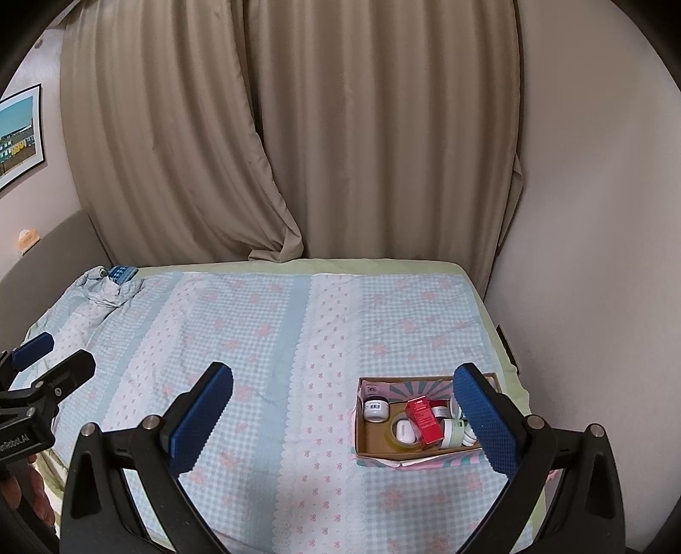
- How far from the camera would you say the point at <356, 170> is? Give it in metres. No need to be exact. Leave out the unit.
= 0.85
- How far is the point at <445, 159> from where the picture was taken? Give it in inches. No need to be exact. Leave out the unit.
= 31
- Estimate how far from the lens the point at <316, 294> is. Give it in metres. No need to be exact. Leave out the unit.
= 0.85
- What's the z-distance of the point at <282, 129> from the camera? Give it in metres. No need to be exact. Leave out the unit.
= 0.76
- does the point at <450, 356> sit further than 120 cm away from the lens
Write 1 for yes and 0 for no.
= 0
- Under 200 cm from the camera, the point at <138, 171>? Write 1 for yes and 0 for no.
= 1
